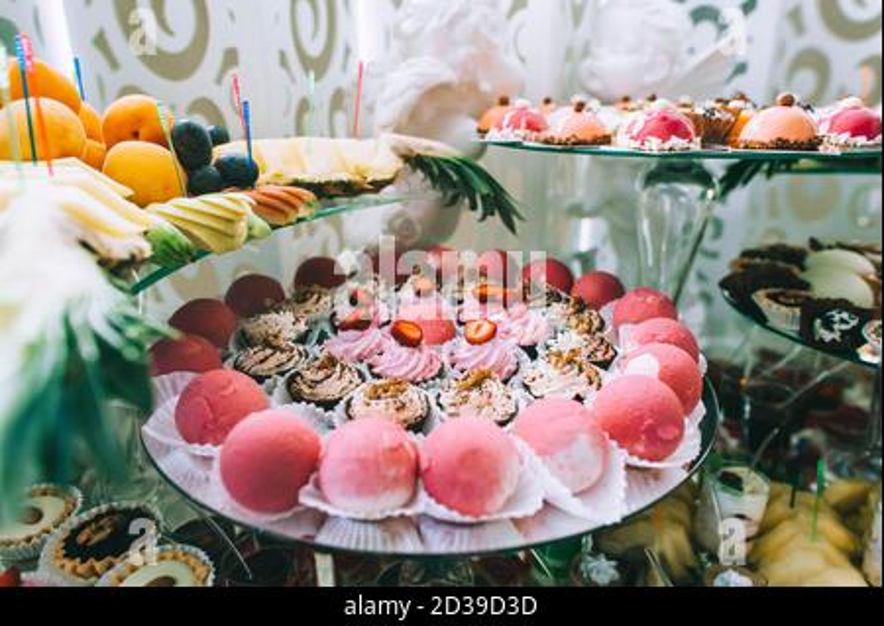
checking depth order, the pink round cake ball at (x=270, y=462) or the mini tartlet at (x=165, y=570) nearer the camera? pink round cake ball
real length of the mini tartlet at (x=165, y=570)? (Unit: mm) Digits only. 65
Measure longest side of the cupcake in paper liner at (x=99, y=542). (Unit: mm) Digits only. 77
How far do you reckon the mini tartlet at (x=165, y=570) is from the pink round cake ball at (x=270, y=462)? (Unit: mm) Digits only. 123
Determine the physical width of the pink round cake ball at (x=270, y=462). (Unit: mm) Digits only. 50
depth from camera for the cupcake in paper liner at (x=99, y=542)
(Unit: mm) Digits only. 471
